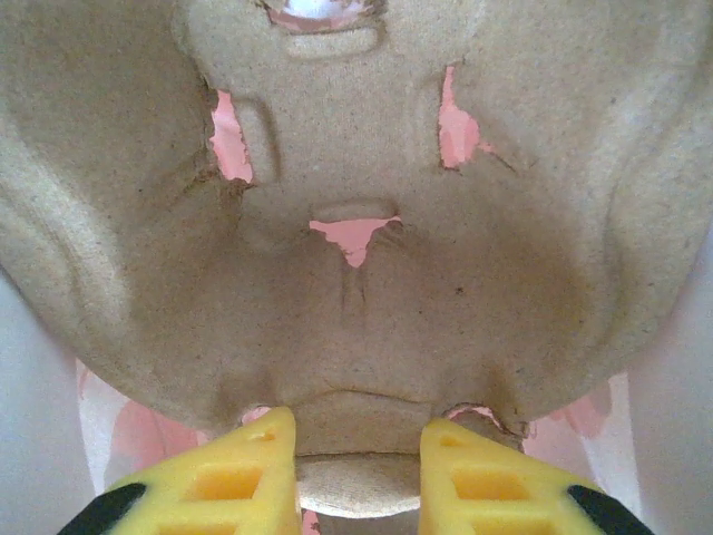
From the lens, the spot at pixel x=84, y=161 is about 72 mm away.
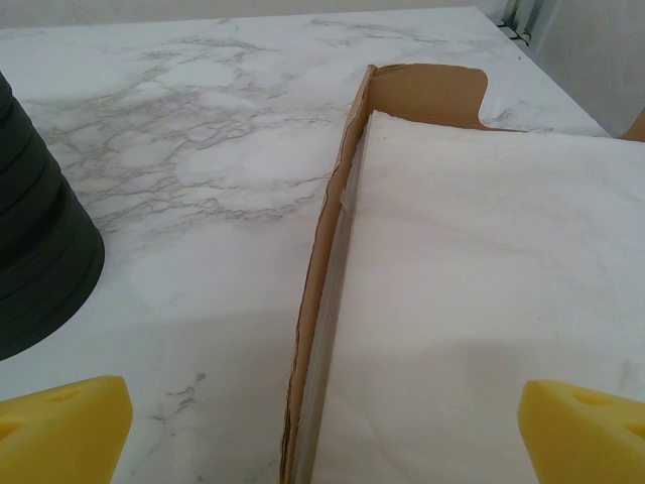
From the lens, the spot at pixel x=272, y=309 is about 175 mm away.
